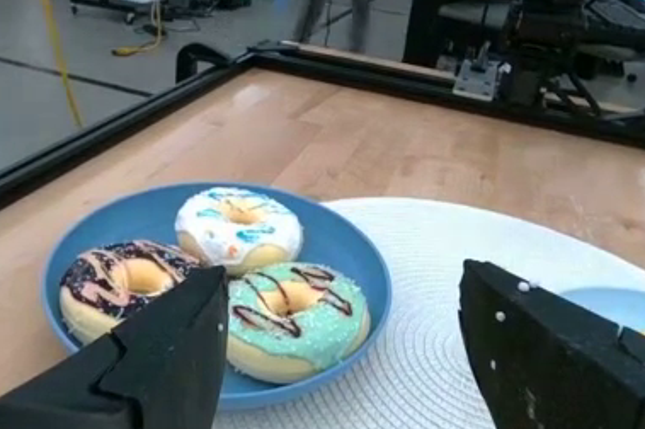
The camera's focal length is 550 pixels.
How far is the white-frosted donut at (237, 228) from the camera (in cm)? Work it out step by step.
True span ≈ 8.2 cm
Opposite edges: (181, 206), (296, 253)
Span in pixels = √((296 − 181)² + (253 − 206)²) = 124 px
Distance from the camera = focal length × true span / span in pixels = 550 × 8.2 / 124 = 36.4 cm
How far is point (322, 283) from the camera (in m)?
0.310
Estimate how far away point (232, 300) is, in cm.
30.3
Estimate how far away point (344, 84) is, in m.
0.795
